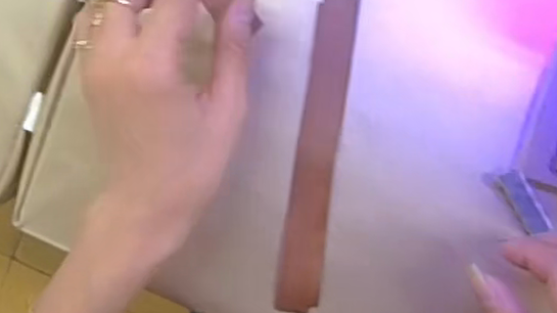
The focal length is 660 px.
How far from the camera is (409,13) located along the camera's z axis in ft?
1.13

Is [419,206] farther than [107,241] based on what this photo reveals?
Yes

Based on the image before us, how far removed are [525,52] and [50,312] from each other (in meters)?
0.27

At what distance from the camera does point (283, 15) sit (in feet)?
1.15

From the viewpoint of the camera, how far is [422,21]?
345 mm

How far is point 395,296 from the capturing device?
0.36 meters

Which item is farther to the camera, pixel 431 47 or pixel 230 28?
pixel 431 47

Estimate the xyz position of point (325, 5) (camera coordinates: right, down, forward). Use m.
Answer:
(0.025, -0.079, 0.347)

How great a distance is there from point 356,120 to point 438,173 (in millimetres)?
52

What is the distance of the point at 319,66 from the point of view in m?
0.35

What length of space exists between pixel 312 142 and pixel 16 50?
176 mm

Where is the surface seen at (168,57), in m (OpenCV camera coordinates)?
(-0.047, -0.042, 0.278)

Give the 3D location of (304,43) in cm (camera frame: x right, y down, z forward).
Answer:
(1.3, -6.0, 35.0)

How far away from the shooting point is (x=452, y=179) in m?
0.35

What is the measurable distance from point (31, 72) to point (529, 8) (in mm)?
271

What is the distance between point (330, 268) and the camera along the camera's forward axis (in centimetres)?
36.5

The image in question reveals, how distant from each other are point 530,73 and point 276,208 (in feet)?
0.49

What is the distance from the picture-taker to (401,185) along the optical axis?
35.6 cm

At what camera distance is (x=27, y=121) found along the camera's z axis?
0.38 m

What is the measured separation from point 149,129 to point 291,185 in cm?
10.4
